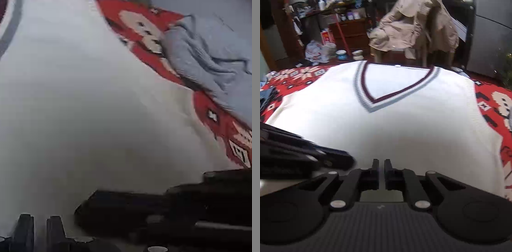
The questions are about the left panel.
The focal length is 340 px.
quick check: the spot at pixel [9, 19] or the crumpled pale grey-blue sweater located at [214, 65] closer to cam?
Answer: the spot at pixel [9, 19]
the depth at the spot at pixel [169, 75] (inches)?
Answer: roughly 14.9 inches
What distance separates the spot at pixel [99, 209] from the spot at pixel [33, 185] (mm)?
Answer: roughly 38 millimeters
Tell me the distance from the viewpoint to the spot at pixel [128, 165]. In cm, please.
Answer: roughly 23.3 centimeters
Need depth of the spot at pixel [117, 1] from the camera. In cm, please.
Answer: roughly 44.7 centimeters
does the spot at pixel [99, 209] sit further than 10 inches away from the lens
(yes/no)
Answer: no
